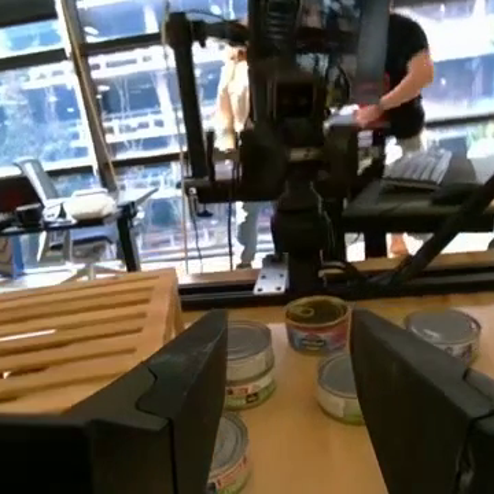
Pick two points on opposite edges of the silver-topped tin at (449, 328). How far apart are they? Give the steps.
Physical size: about 7.8 cm
Edges: (416, 311), (478, 344)
Apparent size = sqrt((478 - 416)^2 + (344 - 311)^2) = 70 px
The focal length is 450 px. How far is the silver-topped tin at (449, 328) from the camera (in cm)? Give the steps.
Distance from the camera = focal length * physical size / apparent size = 450 * 7.8 / 70 = 50.1 cm
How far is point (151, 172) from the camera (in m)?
3.42
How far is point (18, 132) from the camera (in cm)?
336.1
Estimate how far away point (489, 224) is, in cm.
85.0
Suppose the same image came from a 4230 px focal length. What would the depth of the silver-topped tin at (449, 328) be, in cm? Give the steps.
Distance from the camera = focal length * physical size / apparent size = 4230 * 7.8 / 70 = 471.3 cm
